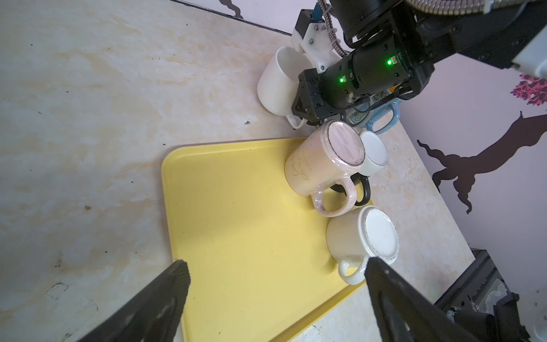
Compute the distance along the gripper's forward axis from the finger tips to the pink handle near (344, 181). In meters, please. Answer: Approx. 0.173 meters.
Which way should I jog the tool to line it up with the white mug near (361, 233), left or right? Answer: The white mug near (361, 233)? right.
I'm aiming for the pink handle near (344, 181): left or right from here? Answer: Right, that's it.
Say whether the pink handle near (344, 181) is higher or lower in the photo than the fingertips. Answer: In the photo, the pink handle near (344, 181) appears higher than the fingertips.
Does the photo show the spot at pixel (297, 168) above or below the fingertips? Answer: The spot at pixel (297, 168) appears above the fingertips in the photo.
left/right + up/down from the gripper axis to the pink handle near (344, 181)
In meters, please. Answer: Shift 0.101 meters to the right and 0.057 meters down.
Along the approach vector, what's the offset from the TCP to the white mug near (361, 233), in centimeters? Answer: 14.3 centimeters.
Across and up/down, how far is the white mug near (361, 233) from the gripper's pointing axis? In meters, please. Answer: In gripper coordinates, pointing the fingers straight at the white mug near (361, 233) calls for a shift of 0.126 meters to the right and 0.122 meters down.
